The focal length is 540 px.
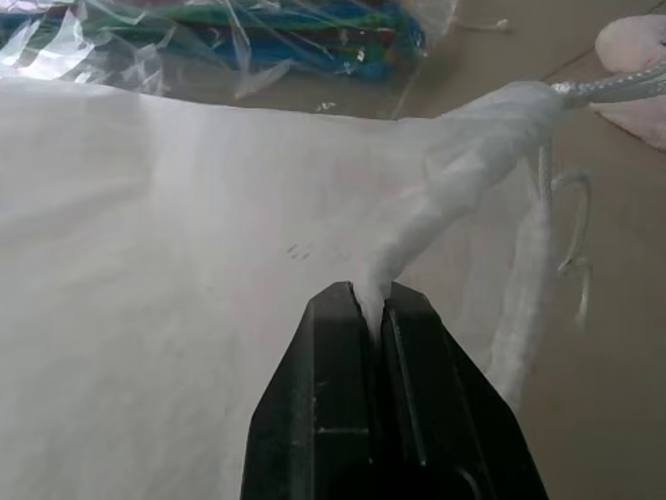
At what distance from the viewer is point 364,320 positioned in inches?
3.01

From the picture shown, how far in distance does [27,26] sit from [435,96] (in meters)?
0.233

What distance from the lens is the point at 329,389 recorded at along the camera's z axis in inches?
2.52

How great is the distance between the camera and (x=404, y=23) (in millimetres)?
342

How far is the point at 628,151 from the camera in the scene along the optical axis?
338 millimetres

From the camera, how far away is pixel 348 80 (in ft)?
1.085

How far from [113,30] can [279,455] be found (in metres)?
0.279

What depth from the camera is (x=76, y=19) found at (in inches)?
10.88

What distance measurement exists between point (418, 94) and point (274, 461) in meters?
0.312

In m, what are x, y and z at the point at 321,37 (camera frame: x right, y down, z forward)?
(-0.007, -0.126, 0.319)

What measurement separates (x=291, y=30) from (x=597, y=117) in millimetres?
206

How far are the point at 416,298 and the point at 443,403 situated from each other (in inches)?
0.79

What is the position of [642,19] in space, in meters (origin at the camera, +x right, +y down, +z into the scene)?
(0.225, -0.168, 0.399)

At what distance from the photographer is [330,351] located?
69 millimetres

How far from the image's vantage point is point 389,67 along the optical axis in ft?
1.133

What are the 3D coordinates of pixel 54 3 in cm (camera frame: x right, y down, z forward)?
(-14.8, -13.1, 27.9)

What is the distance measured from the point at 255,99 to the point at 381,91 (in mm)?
80

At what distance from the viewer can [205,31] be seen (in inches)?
11.41
